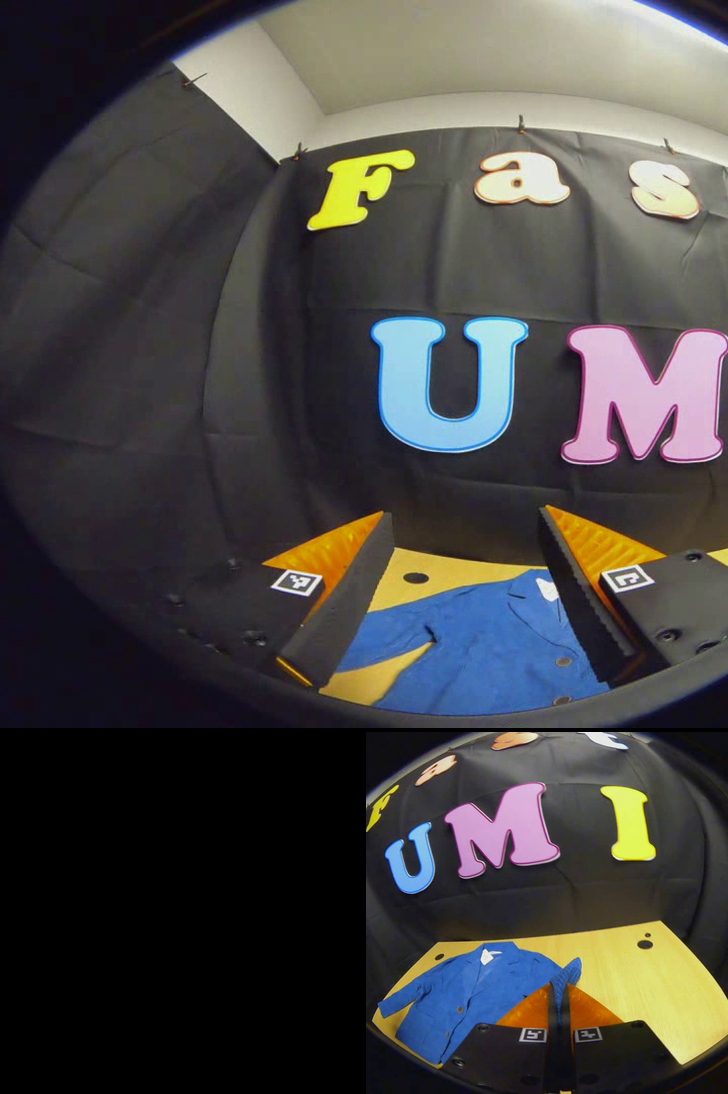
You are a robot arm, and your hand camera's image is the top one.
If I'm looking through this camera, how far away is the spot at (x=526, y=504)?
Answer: 540 millimeters
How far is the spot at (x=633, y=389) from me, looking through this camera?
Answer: 435 millimeters
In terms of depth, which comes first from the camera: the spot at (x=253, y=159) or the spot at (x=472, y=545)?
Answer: the spot at (x=472, y=545)
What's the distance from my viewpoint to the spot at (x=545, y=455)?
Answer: 528 millimeters
